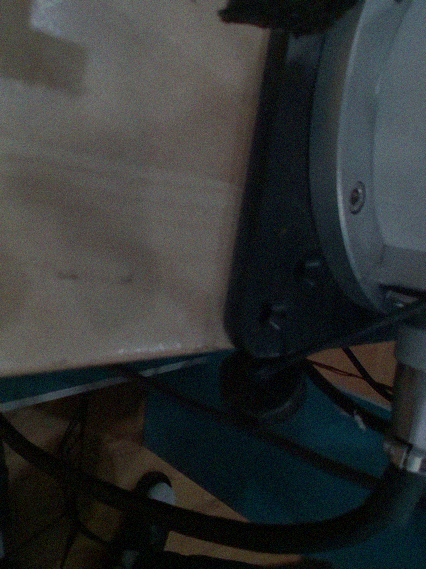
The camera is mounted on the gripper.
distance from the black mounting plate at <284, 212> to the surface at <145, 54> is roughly 50 mm
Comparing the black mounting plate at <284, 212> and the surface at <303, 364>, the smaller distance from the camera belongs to the black mounting plate at <284, 212>.
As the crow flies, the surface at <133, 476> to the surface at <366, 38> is 1117 mm.
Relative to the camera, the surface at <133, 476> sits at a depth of 1130 mm.
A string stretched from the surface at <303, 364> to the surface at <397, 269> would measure 40 mm.
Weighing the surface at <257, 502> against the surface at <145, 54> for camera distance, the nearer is the surface at <145, 54>.
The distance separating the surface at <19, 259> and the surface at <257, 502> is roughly 929 mm.
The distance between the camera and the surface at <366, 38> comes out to 131 mm.
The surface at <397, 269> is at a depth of 153 mm.
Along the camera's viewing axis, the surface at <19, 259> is 94 mm out.
